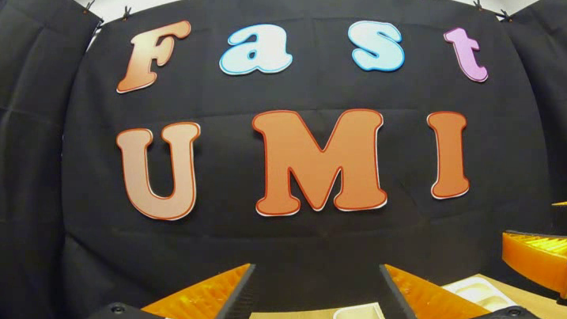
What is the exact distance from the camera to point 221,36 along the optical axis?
0.788m

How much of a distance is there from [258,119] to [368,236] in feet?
1.676

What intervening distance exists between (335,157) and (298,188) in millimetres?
145

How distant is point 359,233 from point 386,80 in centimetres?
56.0

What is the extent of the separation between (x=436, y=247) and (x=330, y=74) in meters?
0.742

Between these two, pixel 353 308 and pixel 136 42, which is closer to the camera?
pixel 353 308

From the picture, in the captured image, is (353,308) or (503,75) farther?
(503,75)

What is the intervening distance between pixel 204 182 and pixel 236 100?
29.2 cm

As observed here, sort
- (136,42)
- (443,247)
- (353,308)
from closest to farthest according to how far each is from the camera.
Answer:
(353,308), (443,247), (136,42)

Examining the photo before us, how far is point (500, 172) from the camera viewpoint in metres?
0.701

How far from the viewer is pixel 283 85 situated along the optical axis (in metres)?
0.741

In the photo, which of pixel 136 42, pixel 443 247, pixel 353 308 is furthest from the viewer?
pixel 136 42

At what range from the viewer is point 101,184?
2.452ft

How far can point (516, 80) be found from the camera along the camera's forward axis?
745 millimetres

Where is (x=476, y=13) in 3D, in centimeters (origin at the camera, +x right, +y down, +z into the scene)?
(94.9, -86.7, 79.5)

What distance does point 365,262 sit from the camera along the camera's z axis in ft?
2.273

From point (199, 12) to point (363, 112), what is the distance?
77.6 cm

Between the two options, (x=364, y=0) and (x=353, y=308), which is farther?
(x=364, y=0)

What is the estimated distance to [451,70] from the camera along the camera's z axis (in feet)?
2.436

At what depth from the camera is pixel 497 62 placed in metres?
0.755

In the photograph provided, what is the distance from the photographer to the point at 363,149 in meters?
0.701

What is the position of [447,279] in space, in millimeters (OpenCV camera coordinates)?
(579, 500, 680)

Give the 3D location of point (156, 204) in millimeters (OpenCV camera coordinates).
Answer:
(-410, 160, 730)
